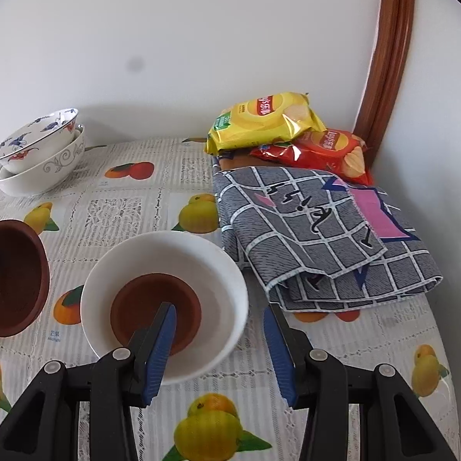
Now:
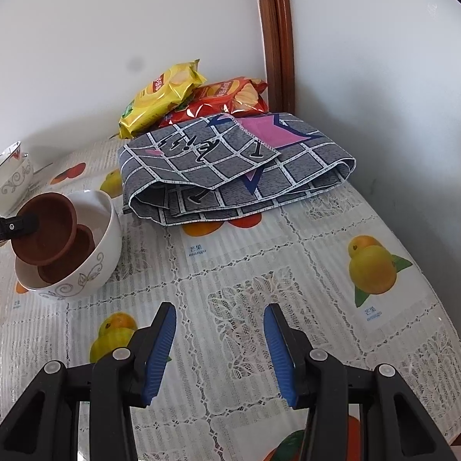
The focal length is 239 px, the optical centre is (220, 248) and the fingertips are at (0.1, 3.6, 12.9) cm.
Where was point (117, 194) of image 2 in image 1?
[203, 230]
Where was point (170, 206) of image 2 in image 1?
[291, 288]
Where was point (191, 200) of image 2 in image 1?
[310, 284]
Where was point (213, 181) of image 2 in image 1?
[332, 267]
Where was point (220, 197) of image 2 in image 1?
[335, 286]
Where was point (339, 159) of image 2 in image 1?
[434, 276]
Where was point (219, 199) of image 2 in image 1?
[334, 289]
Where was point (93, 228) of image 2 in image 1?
[200, 290]
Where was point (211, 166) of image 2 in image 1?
[327, 244]
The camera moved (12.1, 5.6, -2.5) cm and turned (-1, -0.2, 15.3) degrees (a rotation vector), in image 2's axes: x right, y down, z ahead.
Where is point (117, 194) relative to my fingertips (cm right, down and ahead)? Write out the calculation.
In image 1: (203, 230)
Lens distortion: too large to triangulate
Estimated depth ≈ 30.9 cm
Right of the camera ≈ -14.5 cm
Down from the camera ≈ -7.7 cm
From the fingertips = (right, down, depth) − fingertips = (-14.5, -7.7, 30.9) − (0.1, 3.6, 12.9) = (-14.6, -11.3, 18.0) cm
If I closed now, would that point be between the fingertips? no
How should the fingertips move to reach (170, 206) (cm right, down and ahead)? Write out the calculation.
In image 1: (291, 288)
Lens distortion: small
Corrected for the turn = (291, 288) rotated by (1, 0.2, -15.3) degrees = (299, 264)
Shift in x = 299 − 170 = 129 px
Pixels from centre = 299 − 220 = 79 px
Depth = (focal length × move right − pixels from centre × move ahead) / shift = (239 × 12.1 − 79 × (-2.5)) / 129 = (2891.9 − (-197.5)) / 129 = 3089.4 / 129 = 23.9 cm
Right of the camera = (x − centre x) × depth / focal length = (170 − 220) × 23.9 / 239 = -5.0 cm
Down from the camera = (y − centre y) × depth / focal length = (206 − 248) × 23.9 / 239 = -4.2 cm
From the fingertips = (right, down, depth) − fingertips = (-5.0, -4.2, 23.9) − (0.1, 3.6, 12.9) = (-5.1, -7.8, 11.0) cm
If I closed now, would that point be between the fingertips? no
